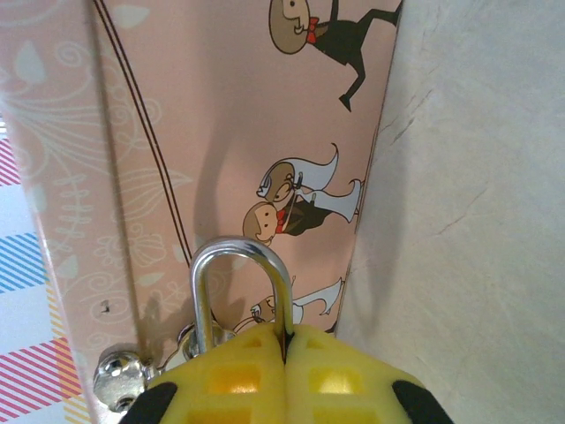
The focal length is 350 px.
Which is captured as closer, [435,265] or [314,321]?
[435,265]

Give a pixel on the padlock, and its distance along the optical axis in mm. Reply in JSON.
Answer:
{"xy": [201, 296], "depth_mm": 83}

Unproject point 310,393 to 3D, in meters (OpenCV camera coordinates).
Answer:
(0.006, 0.032, 0.061)

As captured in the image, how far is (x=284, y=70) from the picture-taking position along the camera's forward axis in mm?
77

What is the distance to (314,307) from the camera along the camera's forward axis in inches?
4.74

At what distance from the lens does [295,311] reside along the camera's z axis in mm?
116

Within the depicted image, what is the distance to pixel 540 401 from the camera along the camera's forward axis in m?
0.072

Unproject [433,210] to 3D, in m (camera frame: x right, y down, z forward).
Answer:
(0.039, -0.001, 0.087)

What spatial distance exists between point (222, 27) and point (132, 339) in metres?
0.073

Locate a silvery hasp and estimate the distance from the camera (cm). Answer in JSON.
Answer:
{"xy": [115, 382], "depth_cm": 8.5}

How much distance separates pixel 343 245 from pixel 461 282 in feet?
0.124

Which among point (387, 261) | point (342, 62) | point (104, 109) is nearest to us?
point (104, 109)

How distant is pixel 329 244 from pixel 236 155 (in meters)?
0.045

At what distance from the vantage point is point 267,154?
0.272 ft

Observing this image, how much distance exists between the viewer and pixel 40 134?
0.058m

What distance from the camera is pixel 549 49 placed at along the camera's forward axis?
0.061 meters

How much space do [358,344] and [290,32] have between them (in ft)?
0.337

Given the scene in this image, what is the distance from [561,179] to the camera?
62 mm

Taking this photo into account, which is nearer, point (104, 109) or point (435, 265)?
point (104, 109)
